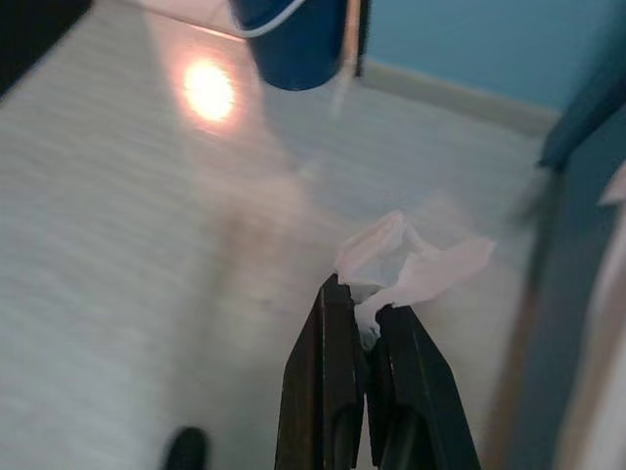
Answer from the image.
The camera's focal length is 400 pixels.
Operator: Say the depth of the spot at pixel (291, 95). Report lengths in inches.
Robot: 36.2
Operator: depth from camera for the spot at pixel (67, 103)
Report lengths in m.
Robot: 0.938
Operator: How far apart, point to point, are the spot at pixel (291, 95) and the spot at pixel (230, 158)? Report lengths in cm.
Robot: 21.3
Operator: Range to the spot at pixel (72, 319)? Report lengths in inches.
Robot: 31.4
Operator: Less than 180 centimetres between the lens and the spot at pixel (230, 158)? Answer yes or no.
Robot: Yes.
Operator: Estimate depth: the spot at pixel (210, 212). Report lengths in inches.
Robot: 32.5
